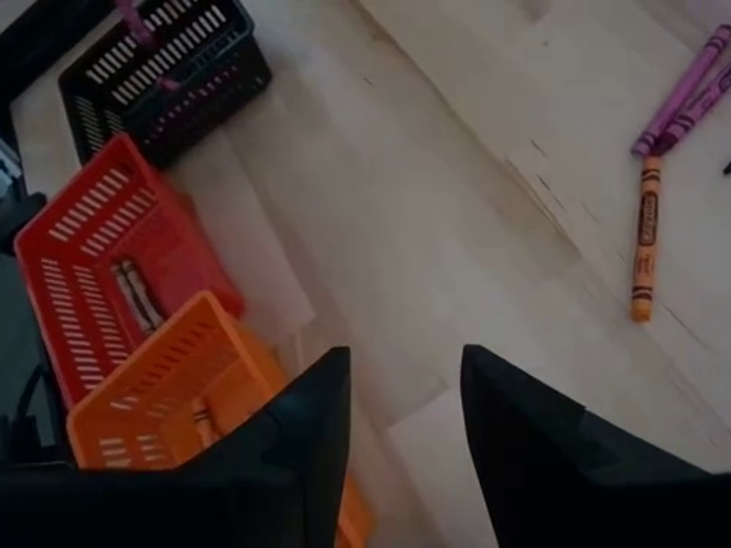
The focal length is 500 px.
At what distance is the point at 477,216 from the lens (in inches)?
11.06

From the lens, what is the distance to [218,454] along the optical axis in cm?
6.1

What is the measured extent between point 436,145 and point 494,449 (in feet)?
0.807

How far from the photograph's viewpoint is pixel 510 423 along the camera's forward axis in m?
0.079

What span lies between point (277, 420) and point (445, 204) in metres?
0.236

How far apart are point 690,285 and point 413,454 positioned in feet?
0.510

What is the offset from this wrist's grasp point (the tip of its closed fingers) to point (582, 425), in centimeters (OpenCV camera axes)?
(2.1, 0.2, -4.0)

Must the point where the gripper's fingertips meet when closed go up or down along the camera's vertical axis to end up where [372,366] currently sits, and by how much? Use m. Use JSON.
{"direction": "down", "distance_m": 0.032}

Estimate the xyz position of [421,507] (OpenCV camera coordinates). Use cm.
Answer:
(2.8, 11.5, 24.4)

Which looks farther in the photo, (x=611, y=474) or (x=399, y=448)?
(x=399, y=448)

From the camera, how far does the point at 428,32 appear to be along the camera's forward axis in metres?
0.336

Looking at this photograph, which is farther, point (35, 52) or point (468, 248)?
point (35, 52)

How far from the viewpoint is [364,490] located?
0.843ft

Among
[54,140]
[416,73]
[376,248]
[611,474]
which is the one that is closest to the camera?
[611,474]

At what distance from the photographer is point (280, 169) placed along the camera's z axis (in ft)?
1.136

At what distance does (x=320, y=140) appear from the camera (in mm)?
341

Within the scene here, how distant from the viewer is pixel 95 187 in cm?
34.5

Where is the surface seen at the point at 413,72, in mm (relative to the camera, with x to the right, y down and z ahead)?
(32, -134, 329)

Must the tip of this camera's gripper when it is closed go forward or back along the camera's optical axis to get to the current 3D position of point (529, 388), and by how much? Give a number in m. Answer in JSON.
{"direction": "back", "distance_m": 0.026}

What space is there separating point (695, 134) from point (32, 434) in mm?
437

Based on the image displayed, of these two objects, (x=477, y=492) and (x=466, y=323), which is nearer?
(x=477, y=492)

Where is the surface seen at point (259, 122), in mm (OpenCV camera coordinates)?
(-78, -112, 368)

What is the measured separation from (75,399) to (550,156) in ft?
0.985

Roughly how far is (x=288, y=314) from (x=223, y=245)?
0.254 feet

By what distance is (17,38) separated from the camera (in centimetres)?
50.5

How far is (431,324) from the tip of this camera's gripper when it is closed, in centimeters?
16.5

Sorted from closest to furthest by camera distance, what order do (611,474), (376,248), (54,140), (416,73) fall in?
(611,474) < (376,248) < (416,73) < (54,140)
